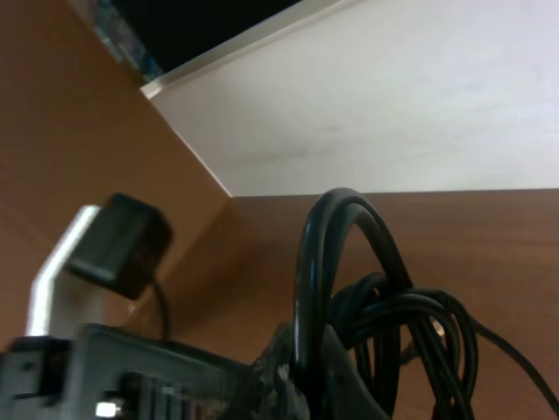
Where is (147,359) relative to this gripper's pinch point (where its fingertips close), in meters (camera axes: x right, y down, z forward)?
(-0.051, 0.014, 0.032)

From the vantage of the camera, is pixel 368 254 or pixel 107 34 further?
pixel 107 34

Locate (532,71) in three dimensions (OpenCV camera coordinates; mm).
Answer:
(321, -175, 450)

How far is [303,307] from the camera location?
7.5 centimetres

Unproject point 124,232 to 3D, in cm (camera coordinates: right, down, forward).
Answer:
(-7.3, 1.1, 18.5)

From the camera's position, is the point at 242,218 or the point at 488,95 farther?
the point at 242,218

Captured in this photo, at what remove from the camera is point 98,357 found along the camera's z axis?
0.405 ft

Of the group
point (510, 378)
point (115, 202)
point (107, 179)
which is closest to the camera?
point (115, 202)

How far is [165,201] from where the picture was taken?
1.066 meters

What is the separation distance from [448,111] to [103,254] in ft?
1.765

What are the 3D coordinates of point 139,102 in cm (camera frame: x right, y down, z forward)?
(-36.7, -28.4, 102.5)

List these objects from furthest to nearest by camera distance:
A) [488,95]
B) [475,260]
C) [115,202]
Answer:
[475,260] > [488,95] > [115,202]

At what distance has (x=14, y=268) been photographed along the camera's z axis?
84.4cm

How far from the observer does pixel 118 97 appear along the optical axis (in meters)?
0.989

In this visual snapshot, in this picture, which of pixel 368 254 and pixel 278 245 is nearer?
pixel 368 254

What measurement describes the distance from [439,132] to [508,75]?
0.140 meters

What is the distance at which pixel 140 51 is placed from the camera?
1081 mm

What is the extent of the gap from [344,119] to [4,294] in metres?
0.784

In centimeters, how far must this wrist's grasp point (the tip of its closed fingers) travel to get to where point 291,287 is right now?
64.6

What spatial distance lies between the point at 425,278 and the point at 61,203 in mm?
803

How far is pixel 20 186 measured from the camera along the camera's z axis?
0.850 m

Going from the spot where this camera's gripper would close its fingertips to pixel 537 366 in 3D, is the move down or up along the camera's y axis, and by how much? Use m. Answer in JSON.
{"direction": "down", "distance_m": 0.141}

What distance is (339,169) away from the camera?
80.9cm

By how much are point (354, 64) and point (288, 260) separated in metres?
0.409

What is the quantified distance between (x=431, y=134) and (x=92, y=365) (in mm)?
602

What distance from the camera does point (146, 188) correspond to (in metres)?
1.030

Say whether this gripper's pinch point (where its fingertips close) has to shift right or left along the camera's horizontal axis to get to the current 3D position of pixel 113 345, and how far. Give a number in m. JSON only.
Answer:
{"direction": "left", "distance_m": 0.061}
